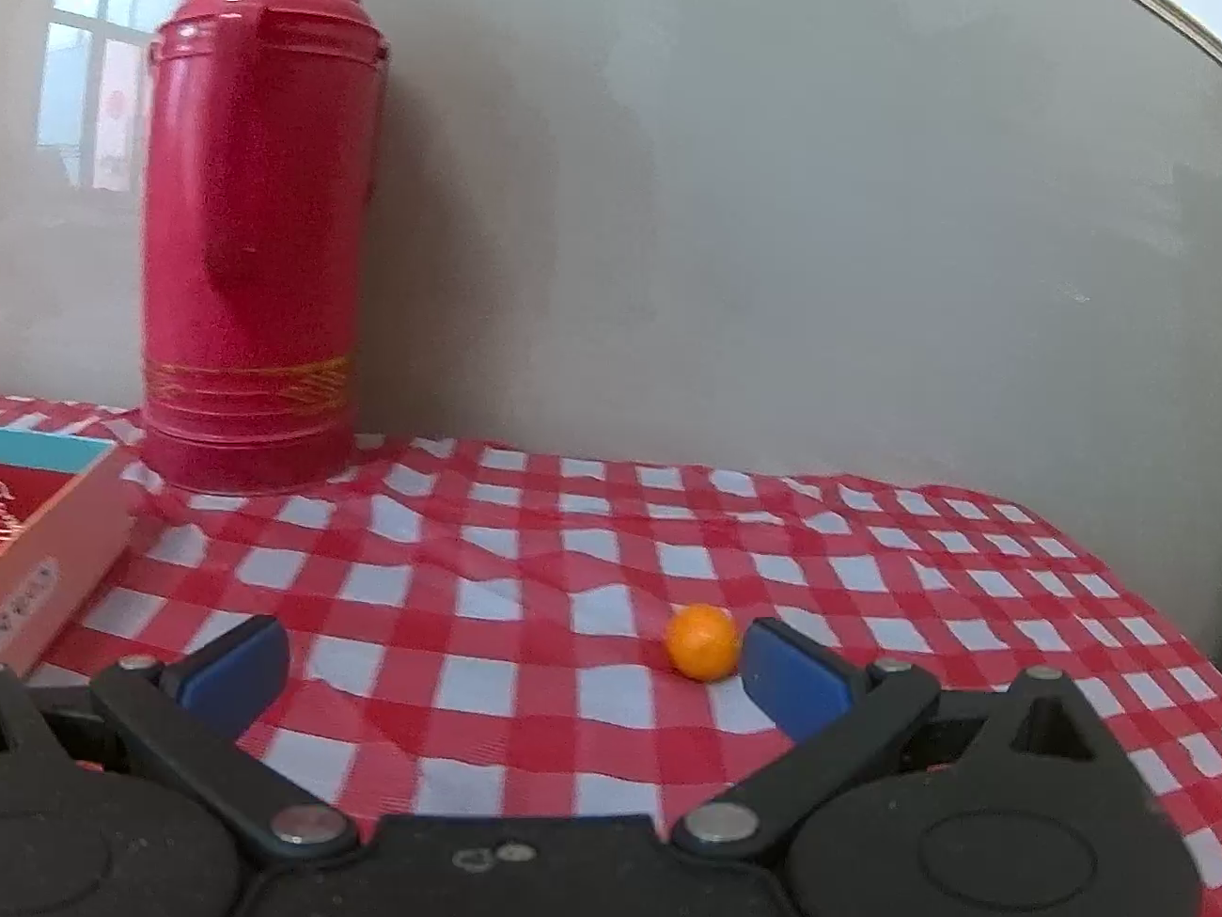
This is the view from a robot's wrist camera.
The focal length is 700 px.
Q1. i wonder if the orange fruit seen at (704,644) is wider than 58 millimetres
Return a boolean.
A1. False

